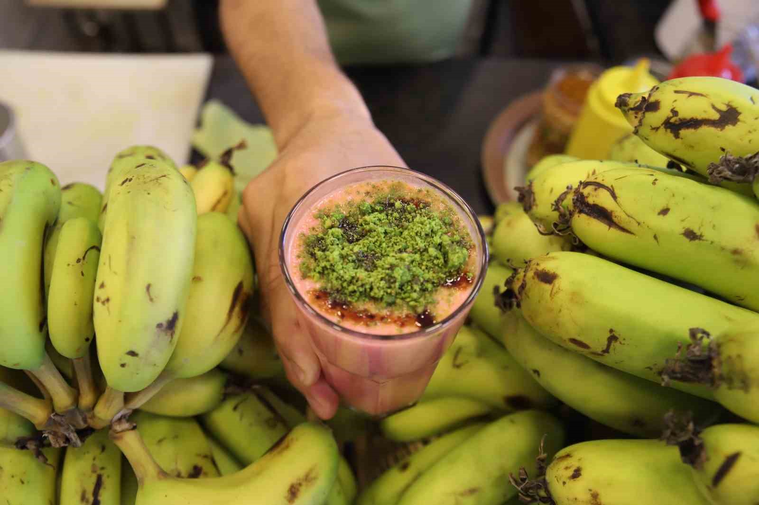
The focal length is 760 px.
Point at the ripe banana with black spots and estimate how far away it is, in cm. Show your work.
Pixel: (143, 276)
Endpoints: (106, 421), (159, 162)
Apparent size = √((159 − 106)² + (421 − 162)²) = 264 px
Actual size ≈ 10.9 cm
Distance = focal length × actual size ÷ apparent size = 760 × 10.9 ÷ 264 = 31.4 cm
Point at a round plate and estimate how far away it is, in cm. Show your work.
Pixel: (504, 144)
Endpoints: (493, 202), (525, 94)
Apparent size = √((525 − 493)² + (202 − 94)²) = 113 px
Actual size ≈ 9.3 cm
Distance = focal length × actual size ÷ apparent size = 760 × 9.3 ÷ 113 = 62.5 cm
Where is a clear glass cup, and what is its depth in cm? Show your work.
Pixel: (366, 353)
Endpoints: (379, 166), (379, 414)
Apparent size = 414 − 166 = 248 px
Actual size ≈ 11.2 cm
Distance = focal length × actual size ÷ apparent size = 760 × 11.2 ÷ 248 = 34.3 cm
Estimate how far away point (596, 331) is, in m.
0.315
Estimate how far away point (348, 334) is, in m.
0.316
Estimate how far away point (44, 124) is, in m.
0.685
